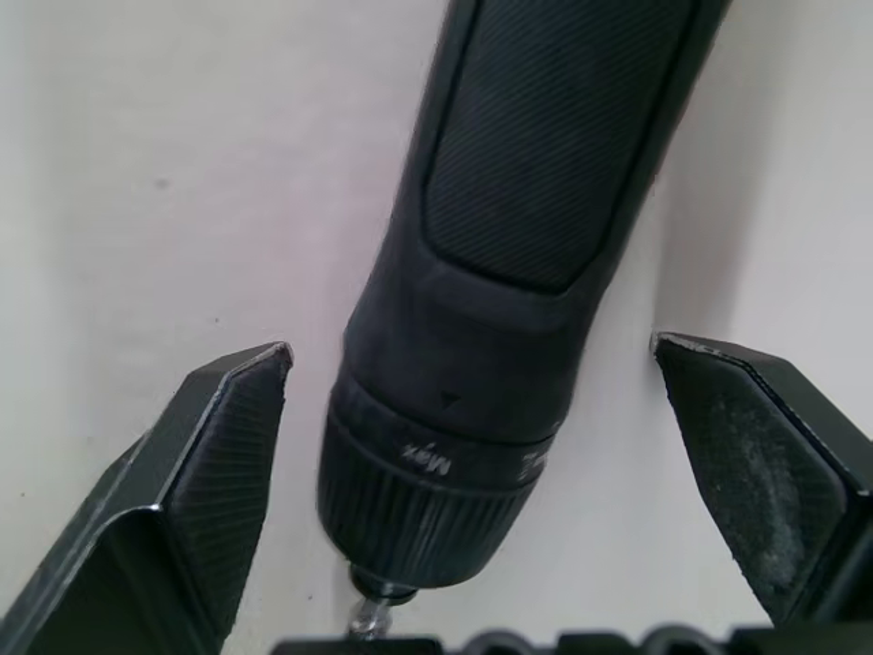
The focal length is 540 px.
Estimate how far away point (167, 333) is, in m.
0.11
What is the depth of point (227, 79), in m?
0.09
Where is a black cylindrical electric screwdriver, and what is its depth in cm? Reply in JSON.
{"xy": [555, 98], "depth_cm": 6.9}
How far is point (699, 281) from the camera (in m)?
0.10
